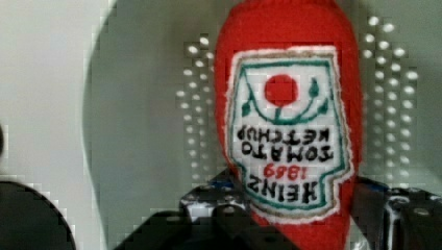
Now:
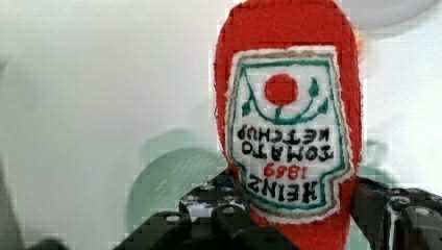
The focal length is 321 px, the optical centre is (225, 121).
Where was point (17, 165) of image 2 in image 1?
out of view
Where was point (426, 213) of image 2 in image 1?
on the gripper
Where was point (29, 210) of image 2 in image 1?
out of view
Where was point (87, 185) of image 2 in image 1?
out of view
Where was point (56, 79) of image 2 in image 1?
out of view
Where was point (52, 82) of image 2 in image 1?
out of view
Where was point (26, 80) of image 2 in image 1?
out of view
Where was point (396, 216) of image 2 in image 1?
on the gripper
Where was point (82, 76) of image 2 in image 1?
out of view
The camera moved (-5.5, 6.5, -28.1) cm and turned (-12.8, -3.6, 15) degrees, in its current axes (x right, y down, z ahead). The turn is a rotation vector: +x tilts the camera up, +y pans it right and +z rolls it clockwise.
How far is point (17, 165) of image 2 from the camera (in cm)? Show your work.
Match in image 1: out of view, so can't triangulate
Depth by eye ~ 40.0 cm
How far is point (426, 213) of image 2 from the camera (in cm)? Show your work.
Match in image 1: it moves with the camera, so can't triangulate
Depth by eye ~ 10.9 cm
